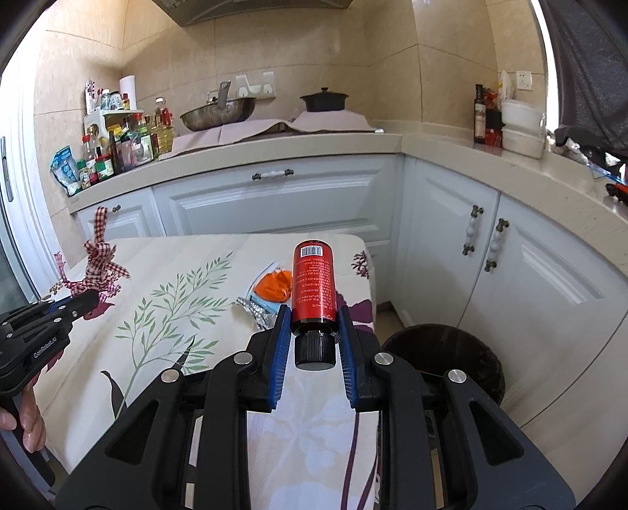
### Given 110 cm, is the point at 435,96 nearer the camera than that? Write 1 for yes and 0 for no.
1

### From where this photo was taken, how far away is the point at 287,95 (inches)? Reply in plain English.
The z-distance from the camera to the point at 287,95 is 39.9 in.

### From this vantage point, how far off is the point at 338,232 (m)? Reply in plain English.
The distance between the lens and the point at 338,232 is 0.813 m.

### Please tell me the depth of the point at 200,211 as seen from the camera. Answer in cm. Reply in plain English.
From where the picture was taken, the point at 200,211 is about 68.7 cm away.

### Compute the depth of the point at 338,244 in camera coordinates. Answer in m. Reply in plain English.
Measured from the camera, the point at 338,244 is 0.440 m away.

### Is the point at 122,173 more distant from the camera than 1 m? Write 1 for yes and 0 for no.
0

